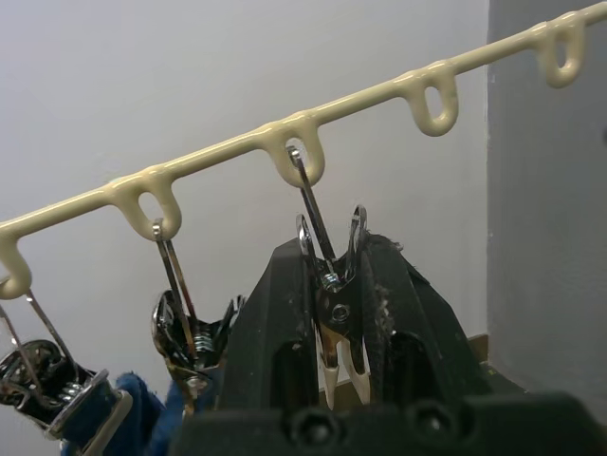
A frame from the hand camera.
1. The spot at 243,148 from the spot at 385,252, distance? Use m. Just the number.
0.05
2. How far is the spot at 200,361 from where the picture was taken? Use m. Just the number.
0.13
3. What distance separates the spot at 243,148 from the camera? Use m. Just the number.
0.11
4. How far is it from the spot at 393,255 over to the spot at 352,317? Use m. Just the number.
0.02
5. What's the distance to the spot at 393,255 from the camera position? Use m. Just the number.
0.08
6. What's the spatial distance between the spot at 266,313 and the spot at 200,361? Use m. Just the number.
0.07
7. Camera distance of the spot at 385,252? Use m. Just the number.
0.09
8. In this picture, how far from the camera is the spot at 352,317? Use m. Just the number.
0.09
